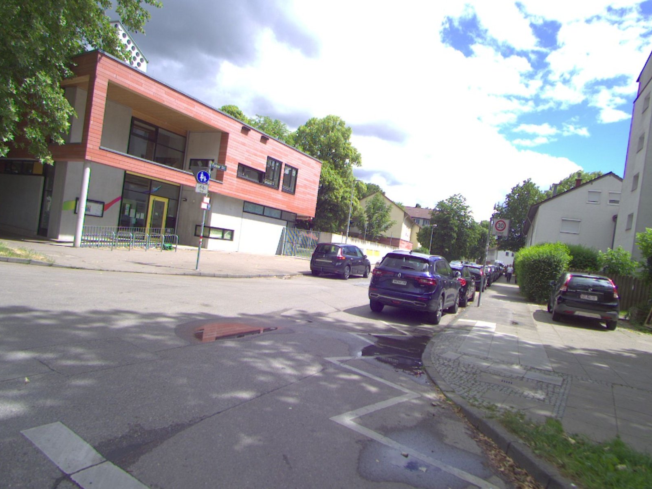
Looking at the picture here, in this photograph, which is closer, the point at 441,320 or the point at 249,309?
the point at 249,309

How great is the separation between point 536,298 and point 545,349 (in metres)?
12.3

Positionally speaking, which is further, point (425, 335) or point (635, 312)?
point (635, 312)

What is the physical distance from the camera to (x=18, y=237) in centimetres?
1942

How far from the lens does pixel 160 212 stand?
26.7 m

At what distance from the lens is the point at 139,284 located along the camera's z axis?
10.3m

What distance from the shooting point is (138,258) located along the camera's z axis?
1569 centimetres

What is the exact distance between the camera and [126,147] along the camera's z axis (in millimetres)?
22379

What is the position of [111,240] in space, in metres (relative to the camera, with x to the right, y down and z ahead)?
(-11.06, -0.19, 21.61)

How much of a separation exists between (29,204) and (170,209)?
705 centimetres

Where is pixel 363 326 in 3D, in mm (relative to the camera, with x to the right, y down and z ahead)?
(801, 1675, 8433)

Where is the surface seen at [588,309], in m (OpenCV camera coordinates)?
(8.03, 1.91, 11.77)

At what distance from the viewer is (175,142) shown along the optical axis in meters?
26.4

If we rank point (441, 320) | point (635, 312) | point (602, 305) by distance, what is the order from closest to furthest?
point (441, 320) → point (602, 305) → point (635, 312)

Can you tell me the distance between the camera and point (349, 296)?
1299 centimetres

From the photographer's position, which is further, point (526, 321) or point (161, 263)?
point (161, 263)

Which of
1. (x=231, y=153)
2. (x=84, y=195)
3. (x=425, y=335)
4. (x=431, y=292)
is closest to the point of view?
(x=425, y=335)

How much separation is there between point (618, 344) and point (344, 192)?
161ft

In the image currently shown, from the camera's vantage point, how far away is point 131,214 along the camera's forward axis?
23.1 metres

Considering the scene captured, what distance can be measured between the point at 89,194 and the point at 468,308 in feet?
61.9

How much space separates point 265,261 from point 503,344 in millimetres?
15925

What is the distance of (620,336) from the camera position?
10858 mm

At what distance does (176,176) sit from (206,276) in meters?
9.19
